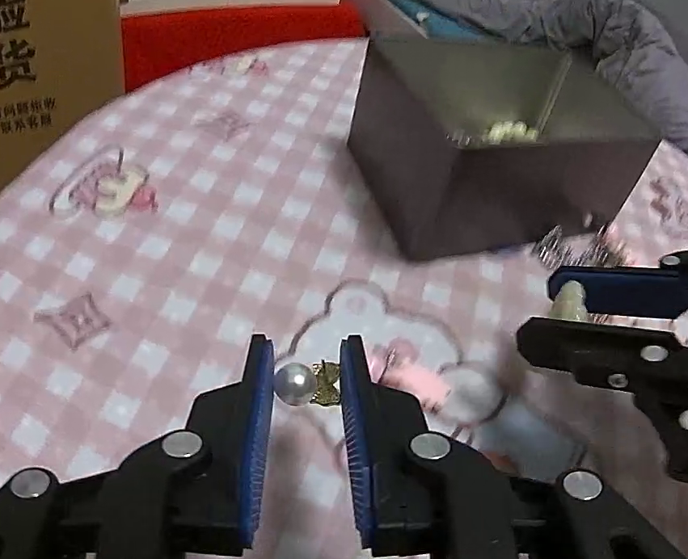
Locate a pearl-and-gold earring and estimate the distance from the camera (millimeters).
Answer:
[304,384], 123 millimeters

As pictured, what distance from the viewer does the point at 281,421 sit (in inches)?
6.59

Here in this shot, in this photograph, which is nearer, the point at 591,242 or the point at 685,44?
the point at 591,242

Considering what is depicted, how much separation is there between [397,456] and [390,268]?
0.474ft

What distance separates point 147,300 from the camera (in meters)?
0.187

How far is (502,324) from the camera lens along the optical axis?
0.211 m

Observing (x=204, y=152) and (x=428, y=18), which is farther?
(x=428, y=18)

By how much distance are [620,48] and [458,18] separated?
0.450 m

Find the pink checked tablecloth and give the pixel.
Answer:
(142,295)

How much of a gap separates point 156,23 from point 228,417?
1.340m

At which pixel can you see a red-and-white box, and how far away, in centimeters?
(239, 28), 124.7 centimeters

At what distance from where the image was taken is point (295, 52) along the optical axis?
337 mm

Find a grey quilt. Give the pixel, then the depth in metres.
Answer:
(587, 12), 1.006 metres

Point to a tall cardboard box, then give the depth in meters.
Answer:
[13,28], 0.706 meters

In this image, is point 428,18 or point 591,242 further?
point 428,18

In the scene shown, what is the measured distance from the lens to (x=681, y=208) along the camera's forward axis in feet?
0.995

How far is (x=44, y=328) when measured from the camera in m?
0.168

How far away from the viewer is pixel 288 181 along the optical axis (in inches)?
9.63

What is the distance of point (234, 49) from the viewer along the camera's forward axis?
129.4 centimetres

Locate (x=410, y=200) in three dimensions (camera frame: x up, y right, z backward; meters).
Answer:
(0.034, 0.029, -0.214)

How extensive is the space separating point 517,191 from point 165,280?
0.154m

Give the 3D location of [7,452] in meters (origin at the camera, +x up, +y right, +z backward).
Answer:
(-0.063, -0.112, -0.135)
